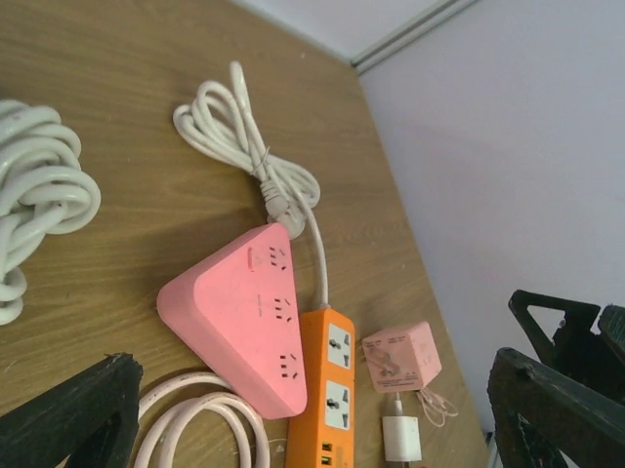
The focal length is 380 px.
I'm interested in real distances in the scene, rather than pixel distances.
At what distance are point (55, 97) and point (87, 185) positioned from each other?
0.291 ft

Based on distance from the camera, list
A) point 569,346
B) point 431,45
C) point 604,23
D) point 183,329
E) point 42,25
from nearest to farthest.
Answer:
point 183,329
point 42,25
point 569,346
point 604,23
point 431,45

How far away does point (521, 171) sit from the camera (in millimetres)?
610

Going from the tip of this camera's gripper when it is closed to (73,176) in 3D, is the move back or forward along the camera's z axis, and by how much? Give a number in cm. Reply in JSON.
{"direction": "forward", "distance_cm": 9.3}

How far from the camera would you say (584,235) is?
57.3 cm

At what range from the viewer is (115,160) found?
0.847 ft

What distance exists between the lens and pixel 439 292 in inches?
27.52

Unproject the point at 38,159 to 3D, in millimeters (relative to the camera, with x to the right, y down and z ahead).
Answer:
(-132, -38, 184)

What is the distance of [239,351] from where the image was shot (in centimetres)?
23.6

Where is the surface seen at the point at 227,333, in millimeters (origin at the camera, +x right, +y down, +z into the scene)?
(-51, 58, 231)

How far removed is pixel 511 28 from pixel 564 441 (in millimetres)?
699

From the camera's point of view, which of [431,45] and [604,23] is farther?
[431,45]

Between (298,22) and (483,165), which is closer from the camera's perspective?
(298,22)

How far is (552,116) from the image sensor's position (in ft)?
1.901

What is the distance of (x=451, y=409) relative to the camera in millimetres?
561

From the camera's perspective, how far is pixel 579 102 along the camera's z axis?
0.559 meters

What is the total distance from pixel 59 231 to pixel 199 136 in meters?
0.135

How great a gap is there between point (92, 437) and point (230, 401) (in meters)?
0.186

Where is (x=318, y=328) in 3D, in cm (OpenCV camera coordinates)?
(0.7, 7.8, 33.4)

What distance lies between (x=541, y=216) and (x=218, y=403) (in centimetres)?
57.0

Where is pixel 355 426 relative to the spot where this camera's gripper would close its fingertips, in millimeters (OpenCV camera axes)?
(43, 150, 277)

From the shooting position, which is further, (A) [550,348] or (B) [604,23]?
(B) [604,23]

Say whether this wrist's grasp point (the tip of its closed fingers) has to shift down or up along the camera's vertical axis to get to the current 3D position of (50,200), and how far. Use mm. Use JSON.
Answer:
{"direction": "up", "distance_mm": 52}

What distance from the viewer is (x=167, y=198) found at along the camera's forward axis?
0.282 m

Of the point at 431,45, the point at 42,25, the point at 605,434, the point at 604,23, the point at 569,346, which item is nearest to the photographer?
the point at 605,434

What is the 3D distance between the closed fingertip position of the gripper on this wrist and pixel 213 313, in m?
0.143

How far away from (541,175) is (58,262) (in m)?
0.642
